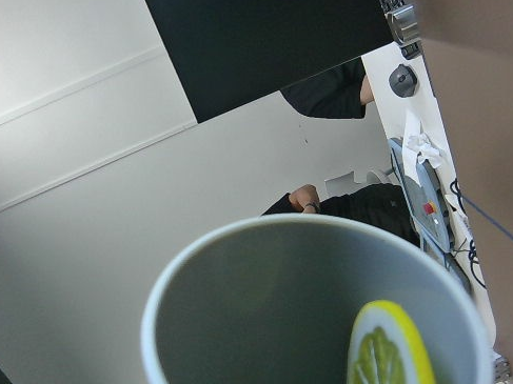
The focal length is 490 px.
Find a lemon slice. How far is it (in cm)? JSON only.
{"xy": [391, 375], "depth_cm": 14.1}
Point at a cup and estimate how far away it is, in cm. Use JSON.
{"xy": [251, 311], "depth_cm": 15.6}
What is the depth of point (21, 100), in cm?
261.2
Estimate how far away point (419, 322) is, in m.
0.141
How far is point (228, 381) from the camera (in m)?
0.156
